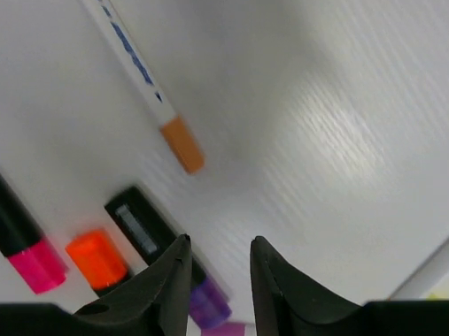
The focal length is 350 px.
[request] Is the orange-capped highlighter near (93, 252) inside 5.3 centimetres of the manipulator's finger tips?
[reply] no
